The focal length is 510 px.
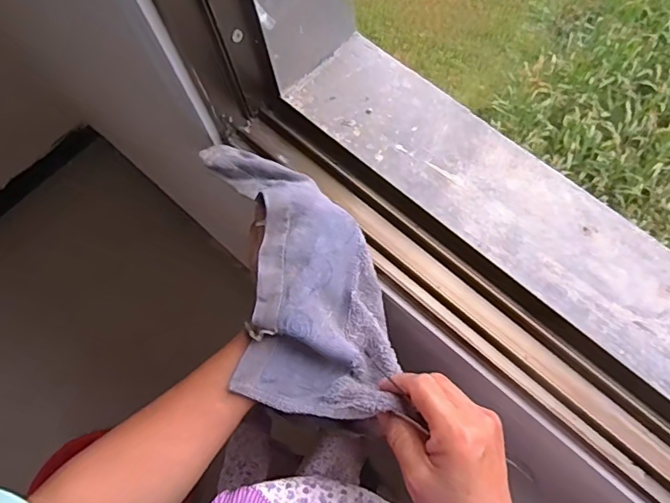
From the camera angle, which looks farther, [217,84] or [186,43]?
[217,84]

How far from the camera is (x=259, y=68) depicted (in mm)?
473

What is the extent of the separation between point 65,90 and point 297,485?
1.477m

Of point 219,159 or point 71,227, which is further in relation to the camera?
point 71,227

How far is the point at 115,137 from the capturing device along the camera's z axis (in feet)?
5.704

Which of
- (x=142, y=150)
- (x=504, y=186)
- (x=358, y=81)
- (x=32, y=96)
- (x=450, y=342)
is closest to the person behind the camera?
(x=450, y=342)

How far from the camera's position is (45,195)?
1686mm

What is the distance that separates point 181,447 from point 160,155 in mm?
1686

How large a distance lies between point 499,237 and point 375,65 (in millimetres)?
238

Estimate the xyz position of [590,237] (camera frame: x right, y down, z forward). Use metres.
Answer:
(0.244, -0.013, 0.473)

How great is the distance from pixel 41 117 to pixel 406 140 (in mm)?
1354

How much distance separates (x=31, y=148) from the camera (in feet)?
5.065

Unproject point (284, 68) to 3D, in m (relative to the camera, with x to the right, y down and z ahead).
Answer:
(-0.051, -0.186, 0.522)

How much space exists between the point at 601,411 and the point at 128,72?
164.1cm

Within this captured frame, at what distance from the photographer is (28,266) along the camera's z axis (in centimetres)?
180.8

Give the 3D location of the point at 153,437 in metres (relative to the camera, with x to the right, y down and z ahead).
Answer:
(-0.132, 0.137, 0.384)

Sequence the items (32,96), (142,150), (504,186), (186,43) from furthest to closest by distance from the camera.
(142,150) → (32,96) → (504,186) → (186,43)

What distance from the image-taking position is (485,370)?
42.6cm

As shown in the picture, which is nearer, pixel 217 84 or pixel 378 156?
pixel 217 84

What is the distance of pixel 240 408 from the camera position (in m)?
0.408

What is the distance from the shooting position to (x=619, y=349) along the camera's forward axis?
42.8 cm

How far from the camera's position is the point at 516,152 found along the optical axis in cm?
51.3

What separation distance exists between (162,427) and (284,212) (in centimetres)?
18.6
